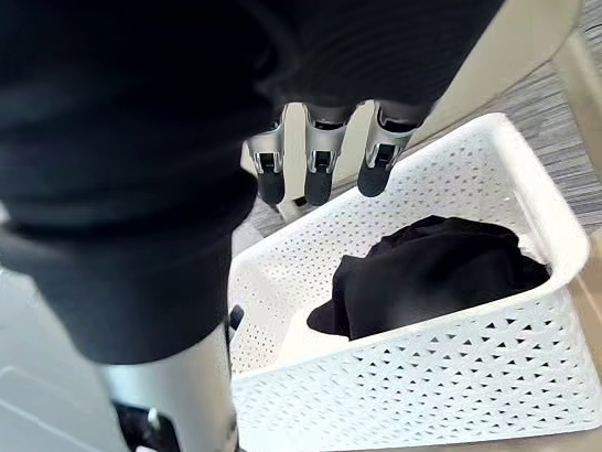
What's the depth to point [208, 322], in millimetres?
It's roughly 68 millimetres from the lens.
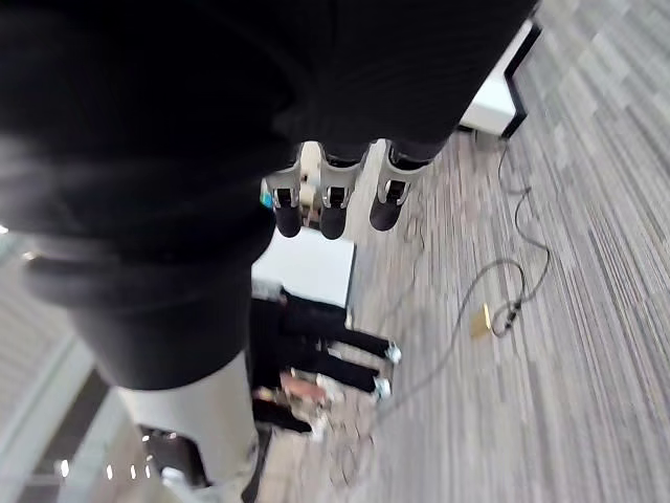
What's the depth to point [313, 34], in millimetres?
It's roughly 46 millimetres from the lens.
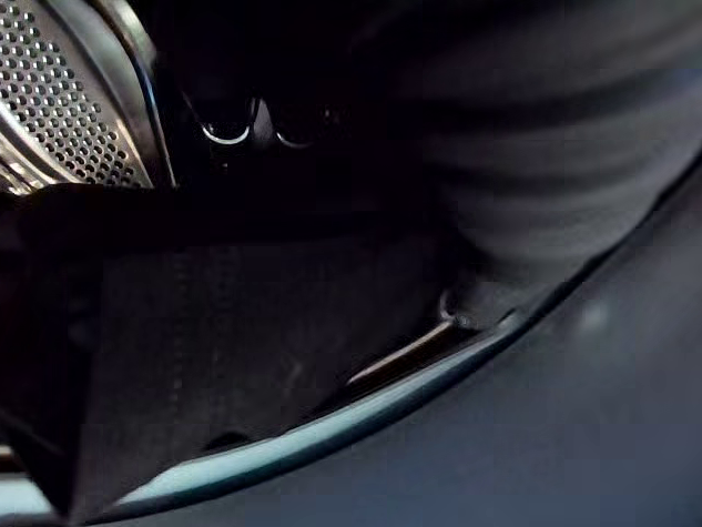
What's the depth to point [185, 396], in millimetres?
It's roughly 54 millimetres from the lens.
